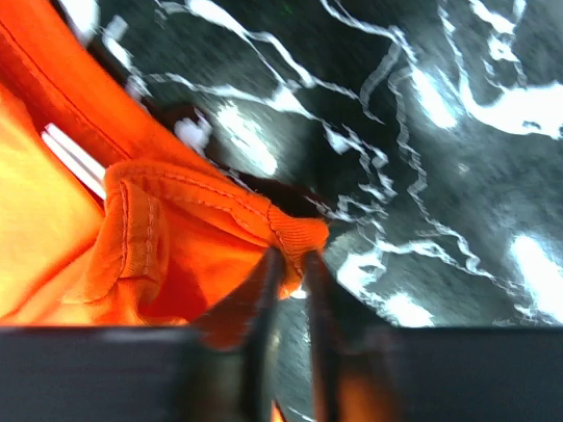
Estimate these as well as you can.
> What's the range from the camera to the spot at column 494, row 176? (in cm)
About 12.5cm.
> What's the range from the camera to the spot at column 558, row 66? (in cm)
About 10.5cm.
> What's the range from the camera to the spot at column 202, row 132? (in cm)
About 13.3cm.
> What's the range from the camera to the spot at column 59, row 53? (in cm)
About 12.2cm.
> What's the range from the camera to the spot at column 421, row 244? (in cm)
About 14.4cm.
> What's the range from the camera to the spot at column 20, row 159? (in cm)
About 14.2cm.
